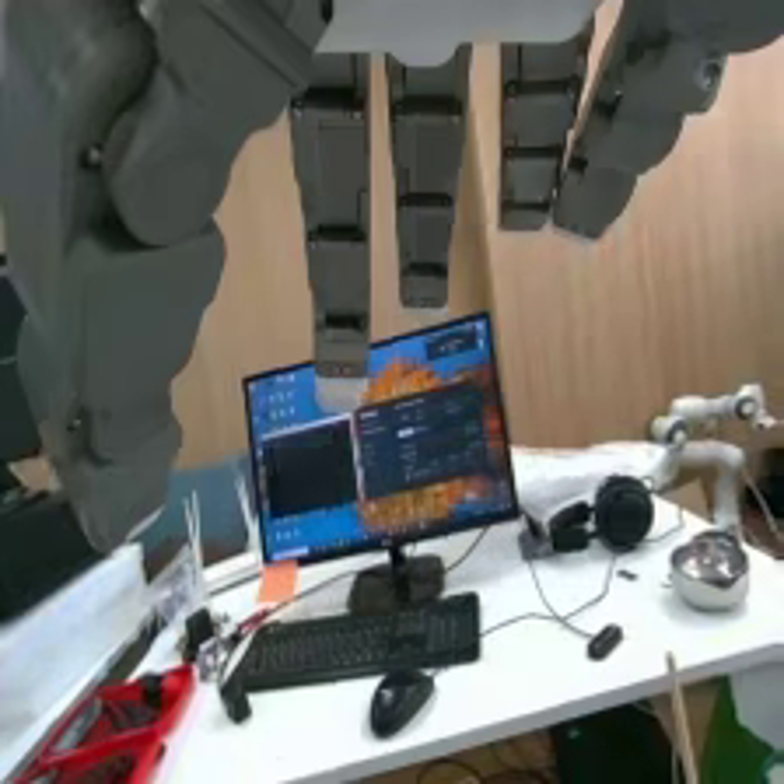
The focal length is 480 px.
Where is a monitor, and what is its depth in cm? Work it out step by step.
Location: (421, 453)
Edges: (254, 460), (503, 423)
Apparent span = sqrt((503 - 254)^2 + (460 - 423)^2) = 252 px
Actual span: about 53.2 cm
Depth = focal length * actual span / apparent span = 480 * 53.2 / 252 = 101.3 cm
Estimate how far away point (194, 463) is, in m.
2.730
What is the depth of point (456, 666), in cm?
74.7
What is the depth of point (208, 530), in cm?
238.0
